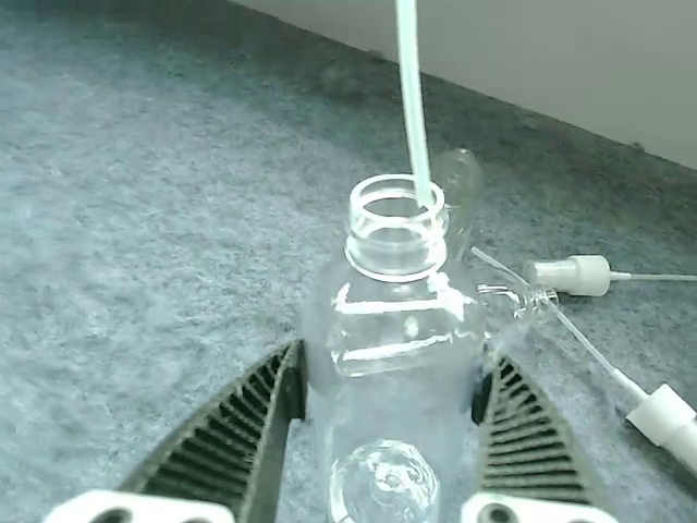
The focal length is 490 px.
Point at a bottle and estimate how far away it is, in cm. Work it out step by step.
Position in the image: (393, 318)
Edge pixels: (306, 348), (481, 348)
Apparent size = 481 − 306 = 175 px
Real size ≈ 4.0 cm
Distance from the camera = focal length × real size ÷ apparent size = 490 × 4.0 ÷ 175 = 11.2 cm
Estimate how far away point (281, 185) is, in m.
0.325
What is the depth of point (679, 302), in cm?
29.1
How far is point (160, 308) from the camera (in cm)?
24.5
